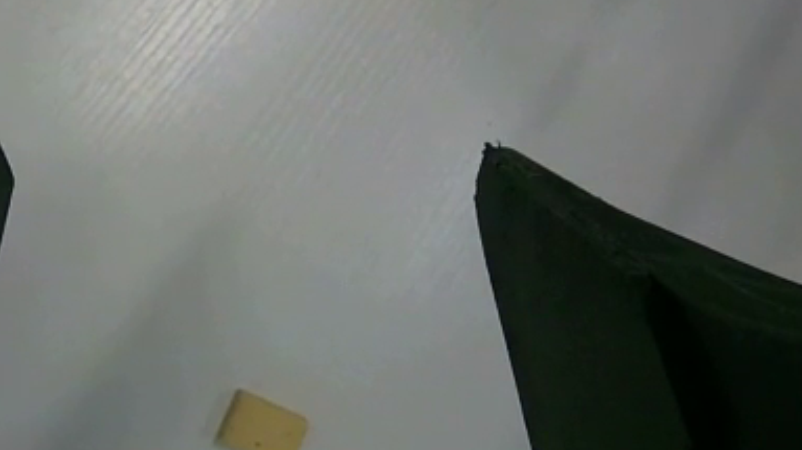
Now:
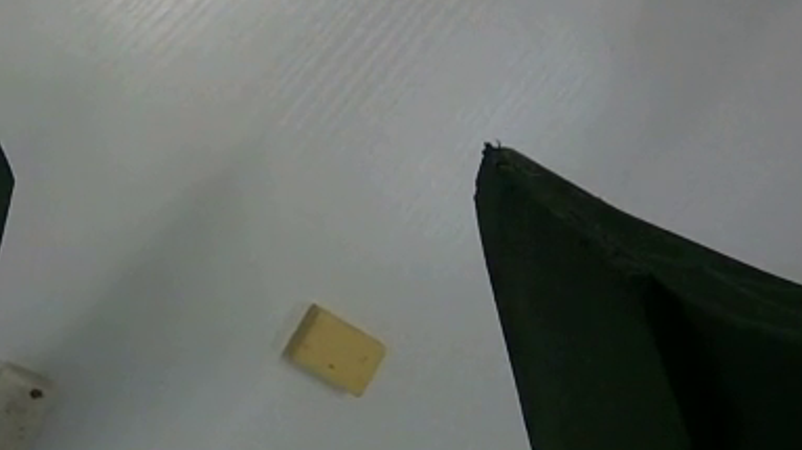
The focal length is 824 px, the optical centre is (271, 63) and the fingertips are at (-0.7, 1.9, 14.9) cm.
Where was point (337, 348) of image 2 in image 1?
[262, 427]
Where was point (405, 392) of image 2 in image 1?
out of view
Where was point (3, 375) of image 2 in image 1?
out of view
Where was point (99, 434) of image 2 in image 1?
out of view
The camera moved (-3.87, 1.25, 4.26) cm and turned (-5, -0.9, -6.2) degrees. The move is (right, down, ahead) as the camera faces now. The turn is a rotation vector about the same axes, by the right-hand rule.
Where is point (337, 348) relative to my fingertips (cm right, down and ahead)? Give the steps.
In image 1: (262, 427)
Lens distortion: small
Corrected for the turn = (262, 427) rotated by (5, 0.9, 6.2) degrees = (241, 342)
Shift in x = 241 − 337 = -96 px
Pixels from centre = 241 − 271 = -30 px
Depth = (focal length × move right − pixels from centre × move ahead) ÷ shift = (824 × (-3.87) − (-30) × 4.26) ÷ (-96) = (-3188.88 − (-127.8)) ÷ (-96) = -3061.08 ÷ (-96) = 31.9 cm
Right of the camera = (x − centre x) × depth ÷ focal length = (337 − 271) × 31.9 ÷ 824 = 2.6 cm
Down from the camera = (y − centre y) × depth ÷ focal length = (348 − 63) × 31.9 ÷ 824 = 11.0 cm
Offset = (right, down, depth) − fingertips = (2.6, 11.0, 31.9) − (-0.7, 1.9, 14.9) = (3.3, 9.1, 17.0) cm
Is that point where the fingertips would close? no
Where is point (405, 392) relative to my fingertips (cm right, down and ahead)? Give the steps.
In image 1: out of view, so can't triangulate
Depth ≈ 33.3 cm
Right of the camera = (x − centre x) × depth ÷ focal length = (405 − 271) × 33.3 ÷ 824 = 5.4 cm
Down from the camera = (y − centre y) × depth ÷ focal length = (392 − 63) × 33.3 ÷ 824 = 13.3 cm
Offset = (right, down, depth) − fingertips = (5.4, 13.3, 33.3) − (-0.7, 1.9, 14.9) = (6.1, 11.4, 18.4) cm
Is that point where the fingertips would close? no
